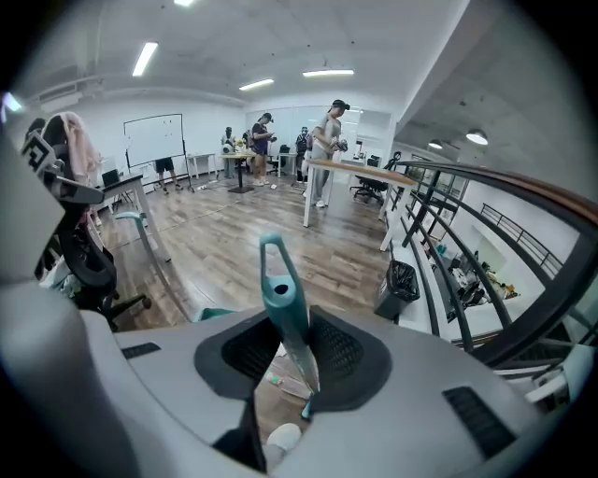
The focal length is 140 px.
Would you say the surface at (288, 154) or the surface at (379, 171) is farther from the camera? -> The surface at (288, 154)
depth of the surface at (339, 126) -> 1.72 meters
Work out how much farther the surface at (321, 211) lies from the camera than the surface at (420, 212) does. -> 1.03 meters
What is the depth value of the surface at (218, 204)? -> 2.09 meters
If you stretched a string from the surface at (379, 171) straight to the surface at (420, 212), how long would it be? -> 0.57 meters
Can you tell how far the surface at (289, 193) is from the camera? -> 2.78 meters
